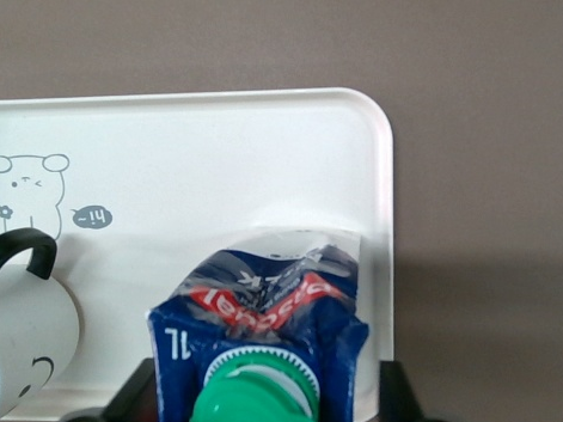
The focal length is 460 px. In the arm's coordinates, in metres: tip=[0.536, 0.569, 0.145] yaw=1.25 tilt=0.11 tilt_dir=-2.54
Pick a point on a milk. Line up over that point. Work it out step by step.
Milk: pixel (261, 372)
Going straight down, the gripper lands at: (276, 380)
Offset right in the image: about 0.003 m
Offset up in the image: about 0.022 m
Image right, in the arm's axes = (cos(yaw), sin(yaw)) = (cos(1.25), sin(1.25)) = (0.315, 0.949)
Image up, in the arm's axes = (-sin(yaw), cos(yaw)) = (-0.949, 0.315)
Move = offset right * image right + offset up * image up = 0.003 * (0.315, 0.949) + 0.022 * (-0.949, 0.315) = (-0.020, 0.010) m
Goal = tip + move = (0.536, 0.569) + (-0.020, 0.010) = (0.516, 0.579) m
Length of the move = sqrt((-0.020)^2 + 0.010^2) = 0.022 m
Lined up before moving (within 0.02 m)? 0.022 >= 0.02, so no
